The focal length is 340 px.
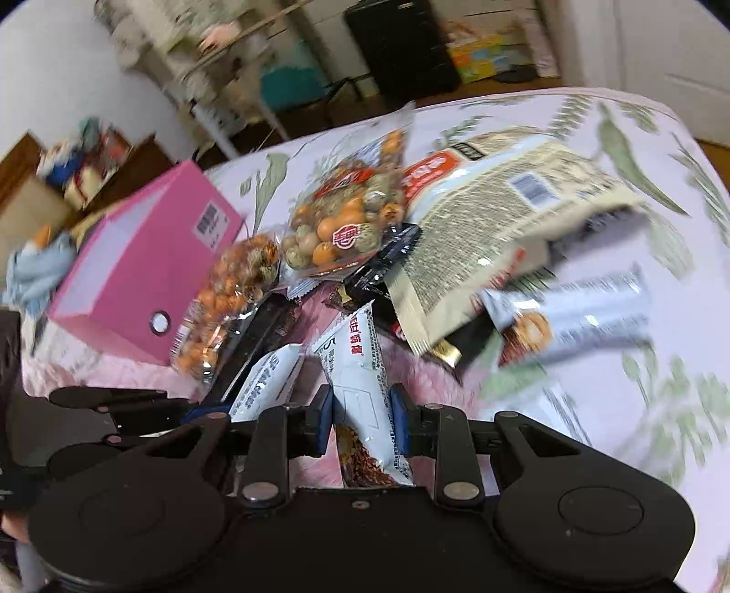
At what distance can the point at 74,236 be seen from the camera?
99.1 centimetres

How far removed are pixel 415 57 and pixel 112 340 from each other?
57.90 inches

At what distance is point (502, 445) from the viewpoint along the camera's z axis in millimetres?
79

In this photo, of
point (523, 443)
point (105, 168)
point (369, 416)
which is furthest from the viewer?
point (105, 168)

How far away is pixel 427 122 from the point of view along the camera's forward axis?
1.063ft

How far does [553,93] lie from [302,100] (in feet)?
4.562

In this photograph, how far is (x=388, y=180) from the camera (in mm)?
223

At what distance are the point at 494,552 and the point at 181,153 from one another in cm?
218.6

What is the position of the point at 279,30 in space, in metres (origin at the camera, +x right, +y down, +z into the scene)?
(-0.415, -1.488, 1.261)

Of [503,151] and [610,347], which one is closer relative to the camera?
[610,347]

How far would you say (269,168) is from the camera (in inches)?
16.83

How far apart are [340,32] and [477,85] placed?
683 millimetres

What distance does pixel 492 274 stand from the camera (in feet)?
0.573

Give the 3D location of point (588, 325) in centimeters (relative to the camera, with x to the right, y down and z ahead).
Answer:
(11.8, 0.4, 14.7)

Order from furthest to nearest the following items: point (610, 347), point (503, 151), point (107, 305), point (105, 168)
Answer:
point (105, 168)
point (107, 305)
point (503, 151)
point (610, 347)

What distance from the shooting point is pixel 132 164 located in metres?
1.122

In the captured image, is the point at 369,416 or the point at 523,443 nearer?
the point at 523,443

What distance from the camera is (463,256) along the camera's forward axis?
0.185 meters

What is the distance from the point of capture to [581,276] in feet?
0.544

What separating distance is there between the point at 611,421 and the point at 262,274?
0.857 feet

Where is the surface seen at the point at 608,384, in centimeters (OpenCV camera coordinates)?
(12.3, 3.3, 13.3)

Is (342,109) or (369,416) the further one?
(342,109)

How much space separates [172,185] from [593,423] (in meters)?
0.411
